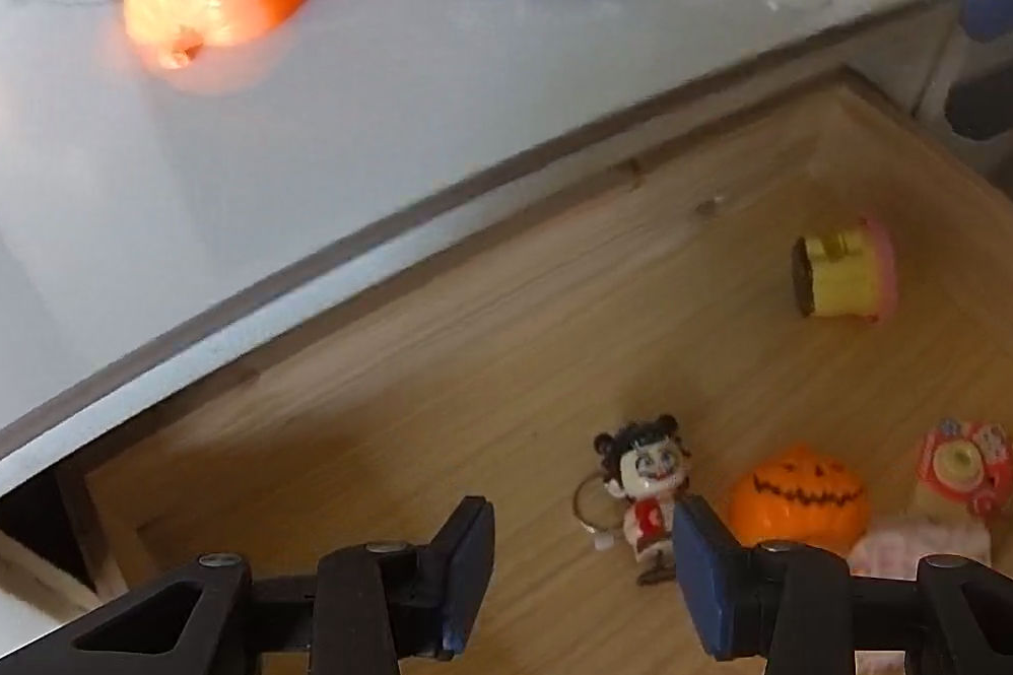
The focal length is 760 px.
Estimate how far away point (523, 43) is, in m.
0.196
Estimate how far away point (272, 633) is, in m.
0.087
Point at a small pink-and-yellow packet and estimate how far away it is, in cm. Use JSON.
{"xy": [965, 471], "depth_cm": 29.3}
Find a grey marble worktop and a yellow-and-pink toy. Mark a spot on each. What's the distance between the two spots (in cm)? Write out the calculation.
Grey marble worktop: pixel (20, 165), depth ≈ 15.8 cm
Yellow-and-pink toy: pixel (848, 270), depth ≈ 34.2 cm
Offset across the image ≈ 27.4 cm
Depth offset = 34.2 − 15.8 = 18.4 cm
Distance = √(offset across the image² + depth offset²) = √(27.4² + 18.4²) = 33.0 cm
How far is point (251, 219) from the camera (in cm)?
15.3
